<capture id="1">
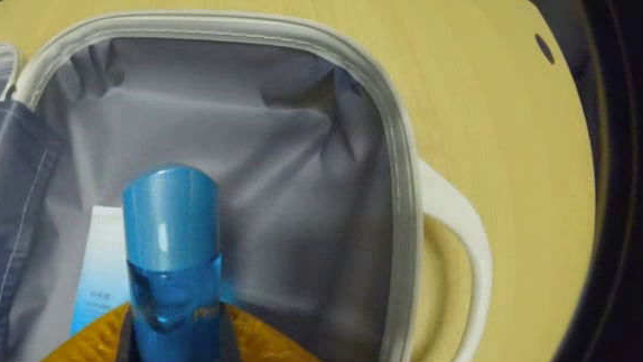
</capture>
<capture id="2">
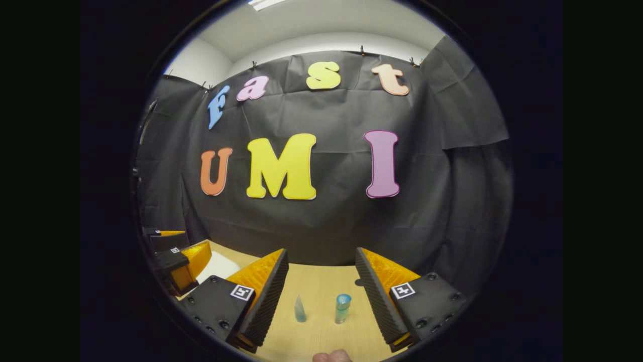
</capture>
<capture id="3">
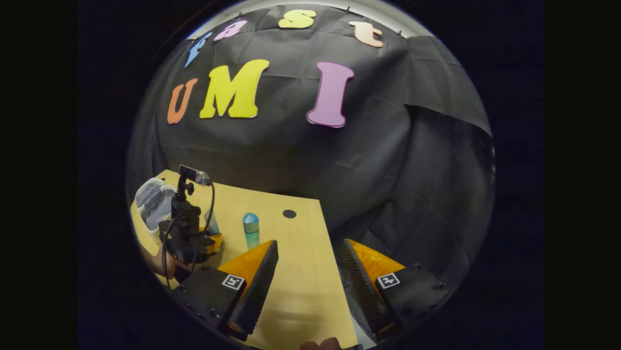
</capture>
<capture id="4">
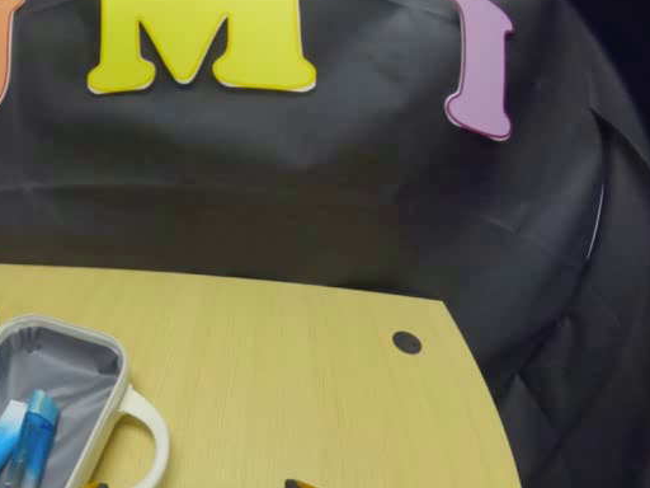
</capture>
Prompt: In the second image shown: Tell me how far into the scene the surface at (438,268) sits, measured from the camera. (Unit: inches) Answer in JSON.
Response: {"value_in": 26.1}

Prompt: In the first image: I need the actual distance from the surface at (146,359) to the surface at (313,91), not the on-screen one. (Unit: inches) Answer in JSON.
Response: {"value_in": 7.7}

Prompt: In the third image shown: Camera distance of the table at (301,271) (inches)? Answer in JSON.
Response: {"value_in": 13.9}

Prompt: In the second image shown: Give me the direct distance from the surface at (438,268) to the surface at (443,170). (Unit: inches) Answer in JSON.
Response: {"value_in": 27.3}

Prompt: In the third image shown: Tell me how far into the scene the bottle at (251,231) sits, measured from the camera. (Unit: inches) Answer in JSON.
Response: {"value_in": 12.8}

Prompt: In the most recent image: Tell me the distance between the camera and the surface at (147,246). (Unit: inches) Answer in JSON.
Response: {"value_in": 26.8}

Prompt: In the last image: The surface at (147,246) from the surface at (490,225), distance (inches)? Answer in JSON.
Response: {"value_in": 25.4}

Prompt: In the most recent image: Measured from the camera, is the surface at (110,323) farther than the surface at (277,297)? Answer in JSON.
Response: {"value": false}

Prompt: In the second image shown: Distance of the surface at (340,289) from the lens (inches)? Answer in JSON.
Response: {"value_in": 19.8}

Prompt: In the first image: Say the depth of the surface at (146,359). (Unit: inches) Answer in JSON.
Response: {"value_in": 4.2}

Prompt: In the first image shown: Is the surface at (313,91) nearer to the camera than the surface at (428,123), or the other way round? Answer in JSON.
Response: {"value": "surface at (313,91)"}

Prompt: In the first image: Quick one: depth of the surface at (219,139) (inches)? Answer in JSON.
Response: {"value_in": 9.4}

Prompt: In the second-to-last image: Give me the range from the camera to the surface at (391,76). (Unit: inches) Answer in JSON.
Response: {"value_in": 23.0}

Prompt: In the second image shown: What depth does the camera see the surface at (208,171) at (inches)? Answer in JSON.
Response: {"value_in": 33.5}

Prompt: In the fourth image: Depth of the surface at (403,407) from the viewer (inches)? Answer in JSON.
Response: {"value_in": 19.9}

